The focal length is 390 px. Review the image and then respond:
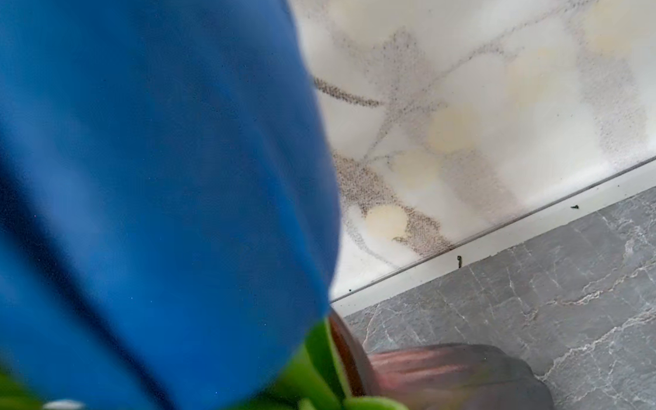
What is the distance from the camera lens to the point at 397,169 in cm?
26.5

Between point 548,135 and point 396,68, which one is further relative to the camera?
point 548,135

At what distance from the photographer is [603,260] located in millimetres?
254

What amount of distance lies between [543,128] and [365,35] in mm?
137

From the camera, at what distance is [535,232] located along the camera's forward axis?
29.2 centimetres

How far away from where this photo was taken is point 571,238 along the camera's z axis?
0.273 m

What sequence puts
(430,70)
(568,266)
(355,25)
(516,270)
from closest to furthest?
(355,25)
(430,70)
(568,266)
(516,270)

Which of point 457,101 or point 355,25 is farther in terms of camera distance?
point 457,101

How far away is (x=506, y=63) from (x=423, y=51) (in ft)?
0.163

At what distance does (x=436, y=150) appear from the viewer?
25.8 centimetres

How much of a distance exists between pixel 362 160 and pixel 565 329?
175 millimetres

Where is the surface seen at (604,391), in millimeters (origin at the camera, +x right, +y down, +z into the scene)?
(173, 109, 226)

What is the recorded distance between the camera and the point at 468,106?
0.235 metres

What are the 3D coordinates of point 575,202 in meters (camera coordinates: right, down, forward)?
(0.185, -0.001, 0.281)

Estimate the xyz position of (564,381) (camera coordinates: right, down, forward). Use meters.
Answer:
(0.157, 0.109, 0.242)

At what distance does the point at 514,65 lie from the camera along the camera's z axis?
218mm

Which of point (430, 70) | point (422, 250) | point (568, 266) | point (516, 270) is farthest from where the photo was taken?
point (422, 250)

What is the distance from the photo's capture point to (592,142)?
265 mm

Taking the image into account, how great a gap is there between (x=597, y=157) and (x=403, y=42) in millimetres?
180

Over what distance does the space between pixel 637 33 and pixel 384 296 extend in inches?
9.86

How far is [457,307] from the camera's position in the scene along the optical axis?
31.0 centimetres

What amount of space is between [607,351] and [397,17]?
0.227 m

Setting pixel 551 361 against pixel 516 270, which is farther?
pixel 516 270
